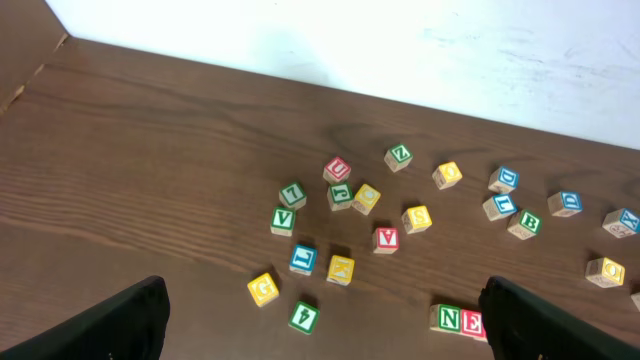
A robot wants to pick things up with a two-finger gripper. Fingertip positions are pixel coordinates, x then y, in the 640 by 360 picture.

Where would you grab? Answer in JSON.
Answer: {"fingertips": [[320, 267], [356, 277]]}

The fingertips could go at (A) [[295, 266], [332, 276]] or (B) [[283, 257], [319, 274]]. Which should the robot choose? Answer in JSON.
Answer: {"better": "B", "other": "finger_hits_object"}

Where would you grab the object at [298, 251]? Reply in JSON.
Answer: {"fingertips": [[284, 257], [321, 266]]}

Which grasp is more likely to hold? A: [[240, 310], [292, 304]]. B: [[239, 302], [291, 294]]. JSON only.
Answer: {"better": "B", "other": "slips"}

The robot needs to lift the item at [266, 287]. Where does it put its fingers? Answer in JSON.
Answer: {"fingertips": [[246, 301], [281, 281]]}

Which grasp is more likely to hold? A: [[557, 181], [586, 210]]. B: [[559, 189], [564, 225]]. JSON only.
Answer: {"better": "B", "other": "misses"}

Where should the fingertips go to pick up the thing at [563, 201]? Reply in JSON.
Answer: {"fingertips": [[544, 192], [574, 222]]}

